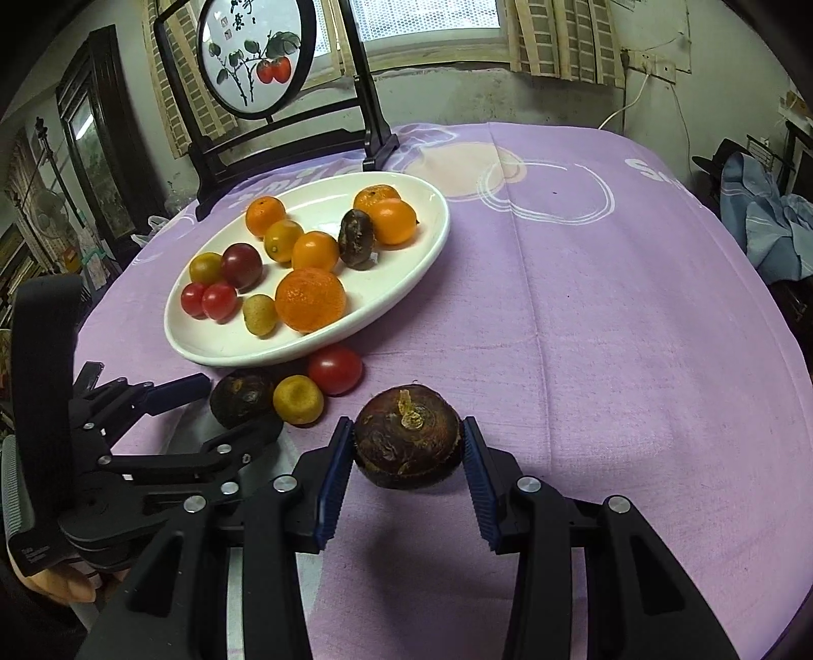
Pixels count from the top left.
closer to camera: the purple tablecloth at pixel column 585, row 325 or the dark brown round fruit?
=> the dark brown round fruit
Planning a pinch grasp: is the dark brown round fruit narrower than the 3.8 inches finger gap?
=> yes
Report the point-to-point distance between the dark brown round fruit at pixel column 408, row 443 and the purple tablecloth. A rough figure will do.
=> 5 inches
